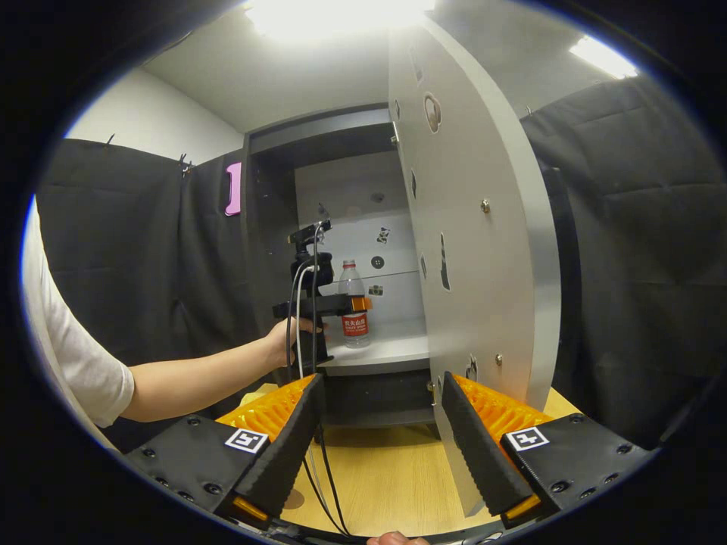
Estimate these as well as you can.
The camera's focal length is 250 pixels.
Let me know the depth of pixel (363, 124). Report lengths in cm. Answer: 40.8 cm
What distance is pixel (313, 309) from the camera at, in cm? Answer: 32.2 cm
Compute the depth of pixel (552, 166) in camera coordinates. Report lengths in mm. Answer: 687 mm
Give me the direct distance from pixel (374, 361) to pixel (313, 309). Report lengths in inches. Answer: 8.7 in
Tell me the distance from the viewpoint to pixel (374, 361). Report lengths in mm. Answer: 462 mm
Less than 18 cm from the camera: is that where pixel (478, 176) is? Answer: yes
